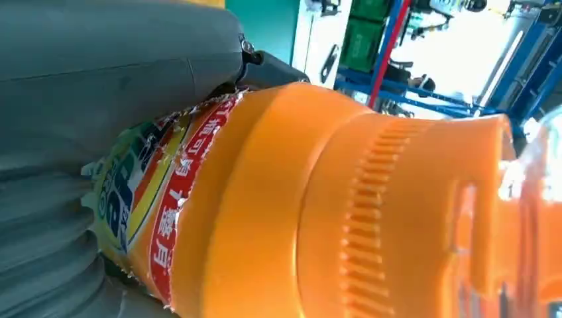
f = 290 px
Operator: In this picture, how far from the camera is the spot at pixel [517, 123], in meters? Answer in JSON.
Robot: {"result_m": 2.336}
